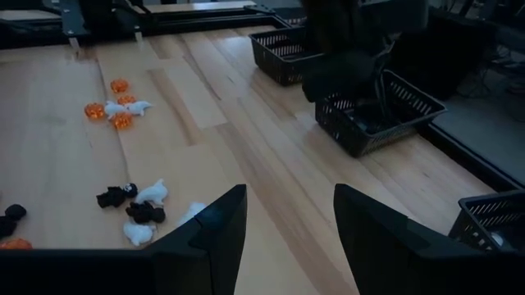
As the image shows it, is the orange ball at (93, 110) left or right of the black bin at (502, 217)?
left
Which way in the image, up or down, should the robot move the black bin at (502, 217) to put it at the orange ball at (93, 110)?
up
Is 20 in forward too short, in the sense that the gripper's fingertips would stop short of the orange ball at (93, 110)? (Y/N)
N
